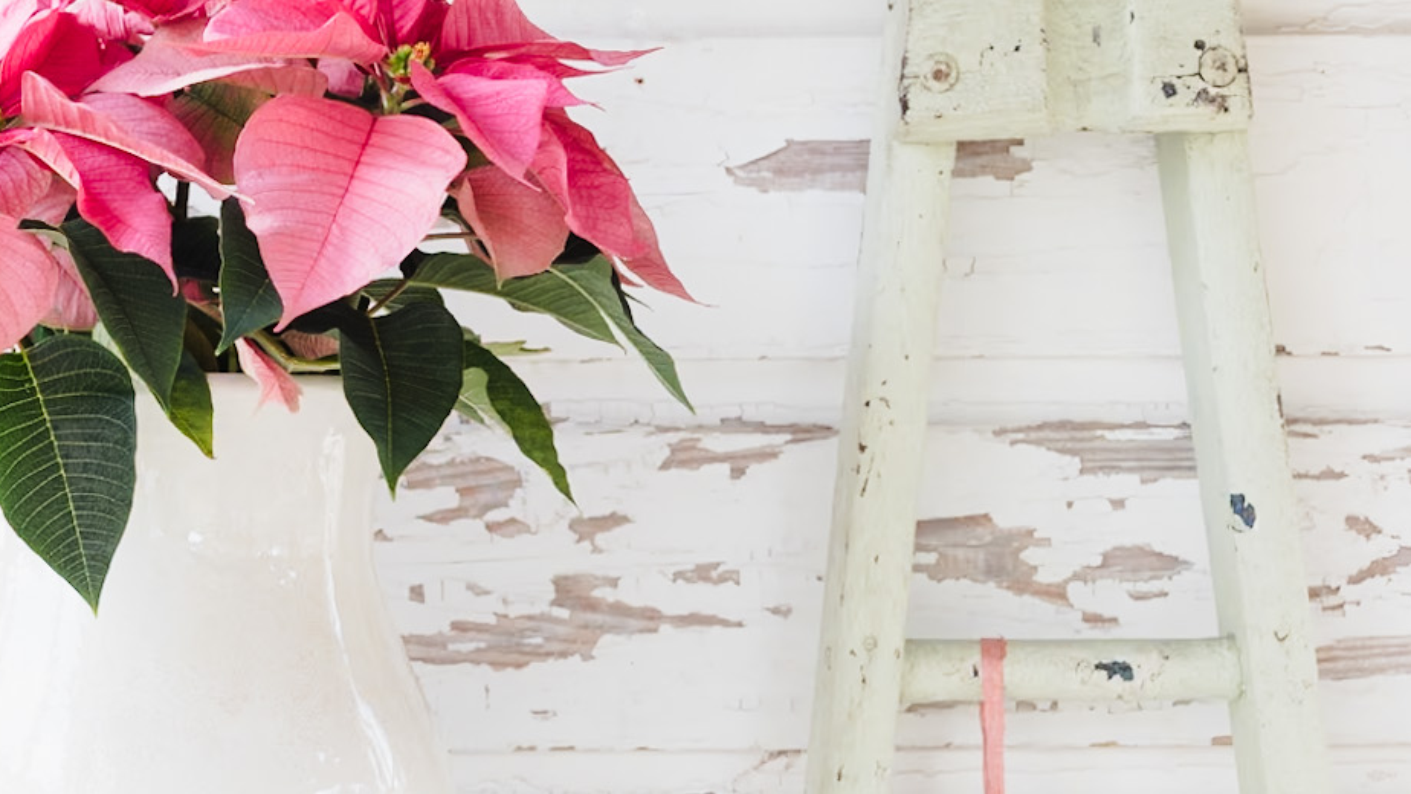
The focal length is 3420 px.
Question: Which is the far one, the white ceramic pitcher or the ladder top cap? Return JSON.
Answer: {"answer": "ladder top cap"}

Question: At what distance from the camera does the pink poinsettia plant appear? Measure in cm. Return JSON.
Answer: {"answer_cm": 114.5}

